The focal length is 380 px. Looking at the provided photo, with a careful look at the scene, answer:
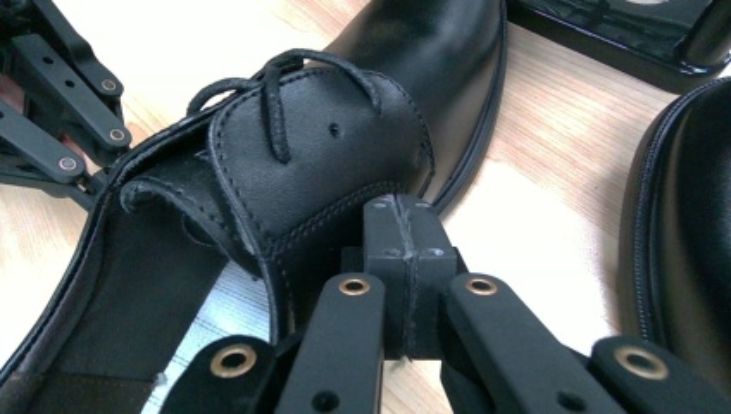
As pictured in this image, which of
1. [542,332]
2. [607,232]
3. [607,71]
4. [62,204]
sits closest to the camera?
[542,332]

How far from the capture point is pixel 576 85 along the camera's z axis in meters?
0.19

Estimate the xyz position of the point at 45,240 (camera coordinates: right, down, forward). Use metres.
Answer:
(-0.197, 0.020, 0.230)

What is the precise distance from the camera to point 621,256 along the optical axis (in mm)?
140

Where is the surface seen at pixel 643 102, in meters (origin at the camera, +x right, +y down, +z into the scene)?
(0.132, -0.050, 0.174)

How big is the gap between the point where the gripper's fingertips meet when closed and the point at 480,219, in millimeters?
73

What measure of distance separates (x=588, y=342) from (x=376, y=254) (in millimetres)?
111

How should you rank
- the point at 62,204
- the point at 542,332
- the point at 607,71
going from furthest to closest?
the point at 62,204, the point at 607,71, the point at 542,332

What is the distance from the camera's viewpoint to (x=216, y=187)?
3.46 inches

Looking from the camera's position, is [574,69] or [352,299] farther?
[574,69]

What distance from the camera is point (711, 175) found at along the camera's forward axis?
11.5 centimetres

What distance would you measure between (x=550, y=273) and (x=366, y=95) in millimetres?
108

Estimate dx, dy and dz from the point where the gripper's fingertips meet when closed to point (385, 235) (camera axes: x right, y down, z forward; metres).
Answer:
(-0.004, -0.002, -0.023)

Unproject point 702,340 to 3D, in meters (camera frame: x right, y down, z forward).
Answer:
(0.097, 0.038, 0.107)

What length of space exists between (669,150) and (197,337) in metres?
0.21

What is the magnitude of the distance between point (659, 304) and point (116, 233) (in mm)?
173

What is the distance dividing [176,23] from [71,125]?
0.18 m

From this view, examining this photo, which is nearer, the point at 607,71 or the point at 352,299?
the point at 352,299

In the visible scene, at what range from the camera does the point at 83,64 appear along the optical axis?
0.486ft

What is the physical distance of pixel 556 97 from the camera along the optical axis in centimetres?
18.6

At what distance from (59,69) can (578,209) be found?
8.53 inches

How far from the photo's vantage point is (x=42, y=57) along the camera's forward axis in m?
0.14

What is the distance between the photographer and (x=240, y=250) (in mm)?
85

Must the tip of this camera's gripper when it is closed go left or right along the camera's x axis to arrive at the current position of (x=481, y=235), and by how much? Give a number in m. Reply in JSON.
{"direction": "right", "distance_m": 0.044}

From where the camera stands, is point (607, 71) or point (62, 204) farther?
point (62, 204)

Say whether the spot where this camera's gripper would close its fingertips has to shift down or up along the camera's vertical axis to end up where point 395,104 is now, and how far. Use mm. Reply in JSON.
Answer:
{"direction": "up", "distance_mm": 40}

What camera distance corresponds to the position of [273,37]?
0.832ft
